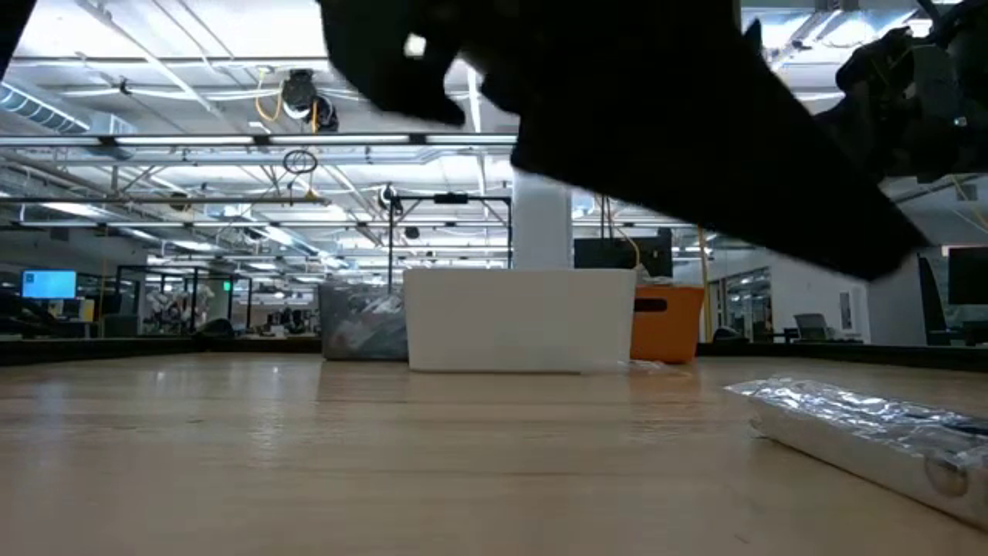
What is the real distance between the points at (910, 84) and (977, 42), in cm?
13.2
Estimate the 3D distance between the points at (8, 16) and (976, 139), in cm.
68.3
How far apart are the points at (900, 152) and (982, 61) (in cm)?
9.6
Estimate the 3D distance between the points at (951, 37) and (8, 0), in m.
0.692
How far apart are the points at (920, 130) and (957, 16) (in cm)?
16.0
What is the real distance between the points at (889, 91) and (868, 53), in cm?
3.9
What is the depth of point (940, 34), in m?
0.372
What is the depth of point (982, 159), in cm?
37.2
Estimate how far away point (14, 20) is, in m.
0.342
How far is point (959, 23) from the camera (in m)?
0.395
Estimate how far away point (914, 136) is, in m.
0.333
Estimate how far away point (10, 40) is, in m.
0.346
